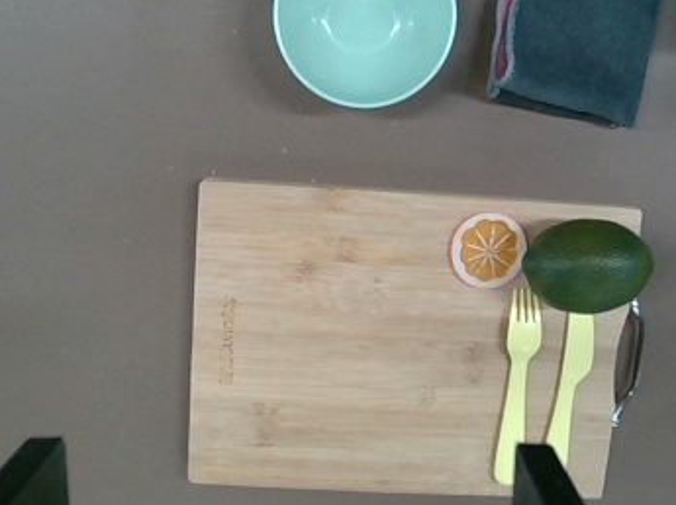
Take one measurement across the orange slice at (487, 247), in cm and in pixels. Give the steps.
Physical span ~ 5.5 cm
Endpoints: (487, 214), (487, 286)
Apparent span = 286 - 214 = 72 px
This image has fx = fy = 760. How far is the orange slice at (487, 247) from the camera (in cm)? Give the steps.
Distance from the camera = focal length * physical span / apparent span = 760 * 5.5 / 72 = 58.1 cm
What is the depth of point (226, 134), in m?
0.56
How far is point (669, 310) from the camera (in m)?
0.59
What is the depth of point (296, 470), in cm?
59.0
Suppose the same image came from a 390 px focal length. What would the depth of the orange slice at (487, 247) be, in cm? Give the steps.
Distance from the camera = focal length * physical span / apparent span = 390 * 5.5 / 72 = 29.8 cm
